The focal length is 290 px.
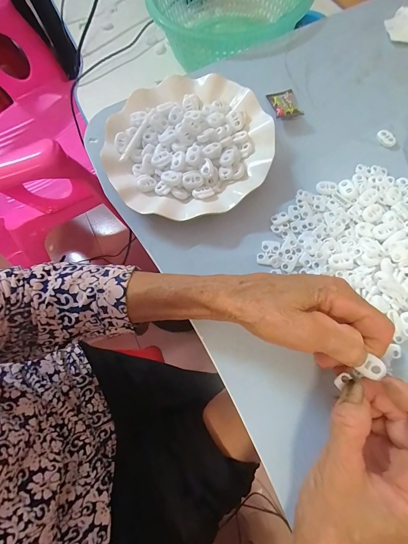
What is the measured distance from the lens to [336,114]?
349 mm

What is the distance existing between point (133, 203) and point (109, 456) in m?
0.296

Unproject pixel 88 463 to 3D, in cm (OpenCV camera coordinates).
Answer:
(-12.5, 20.6, 31.4)

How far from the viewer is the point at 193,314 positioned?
24.0cm

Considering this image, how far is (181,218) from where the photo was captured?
289mm

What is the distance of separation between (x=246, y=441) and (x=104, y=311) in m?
0.247

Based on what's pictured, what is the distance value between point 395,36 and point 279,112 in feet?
0.672

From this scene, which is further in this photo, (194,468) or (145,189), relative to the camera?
(194,468)

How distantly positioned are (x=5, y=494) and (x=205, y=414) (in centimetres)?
22.9

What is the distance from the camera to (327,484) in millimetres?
172

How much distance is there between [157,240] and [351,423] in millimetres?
226

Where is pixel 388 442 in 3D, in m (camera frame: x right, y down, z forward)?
(0.125, 0.116, 0.199)

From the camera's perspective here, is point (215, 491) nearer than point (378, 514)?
No

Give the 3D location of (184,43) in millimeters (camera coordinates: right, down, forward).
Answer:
(-28, -324, 413)

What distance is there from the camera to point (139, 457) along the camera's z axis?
359mm

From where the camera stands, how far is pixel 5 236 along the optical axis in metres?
0.765

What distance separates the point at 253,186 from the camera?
0.978 feet

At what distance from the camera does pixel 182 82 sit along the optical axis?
34.8 centimetres

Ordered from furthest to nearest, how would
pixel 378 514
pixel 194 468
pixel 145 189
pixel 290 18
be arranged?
pixel 290 18 → pixel 194 468 → pixel 145 189 → pixel 378 514

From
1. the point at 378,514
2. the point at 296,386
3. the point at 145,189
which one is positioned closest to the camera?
the point at 378,514

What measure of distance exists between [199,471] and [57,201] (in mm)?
619

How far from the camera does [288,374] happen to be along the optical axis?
252 mm

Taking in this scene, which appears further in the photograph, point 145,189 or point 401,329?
point 145,189
